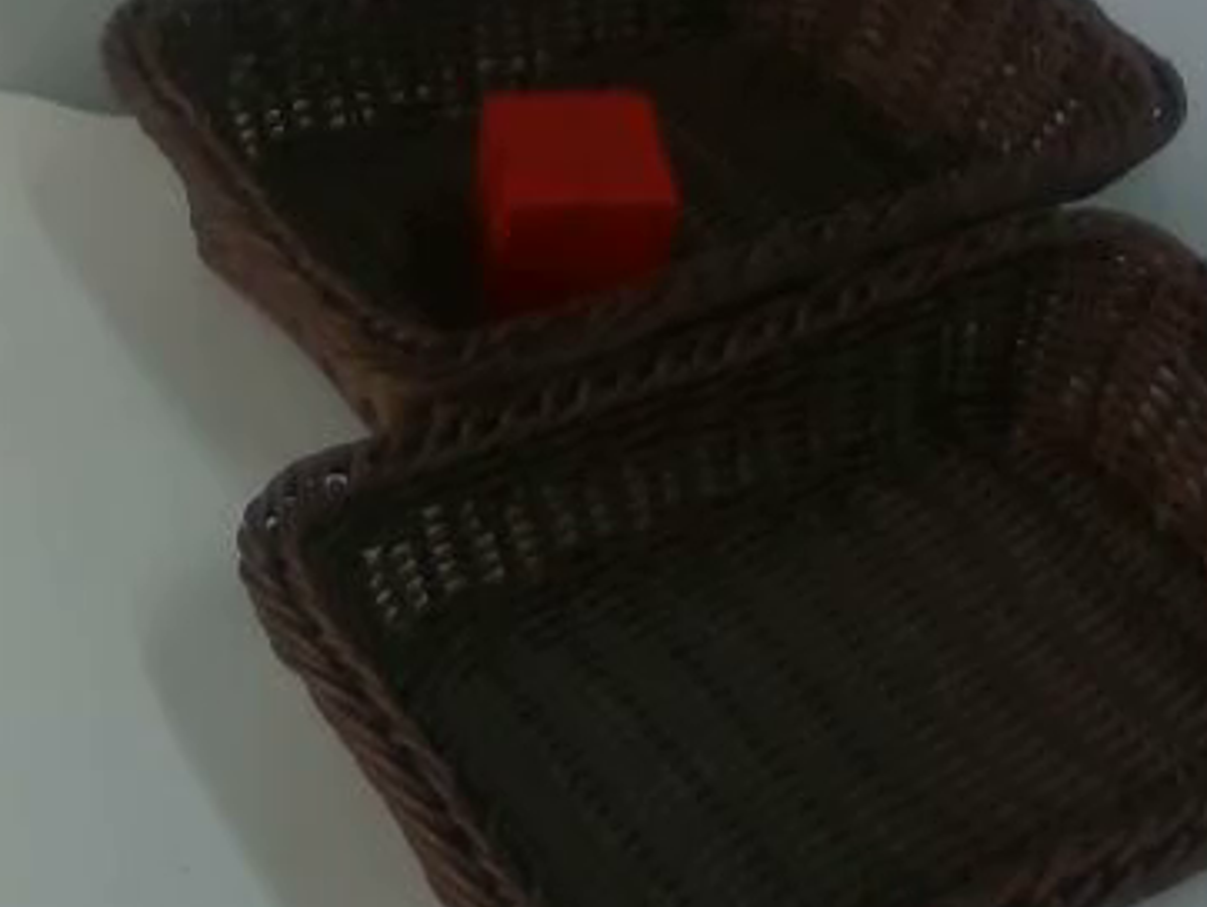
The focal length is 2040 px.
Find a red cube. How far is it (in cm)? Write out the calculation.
Pixel: (575, 195)
Edge pixels: (478, 204), (677, 192)
Size in pixels = sqrt((677 - 478)^2 + (204 - 192)^2) = 199 px
Physical size ≈ 5.5 cm
Depth = focal length * physical size / size in pixels = 2040 * 5.5 / 199 = 56.4 cm
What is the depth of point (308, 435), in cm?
60.9
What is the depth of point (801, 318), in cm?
55.0
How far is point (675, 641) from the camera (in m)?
0.544
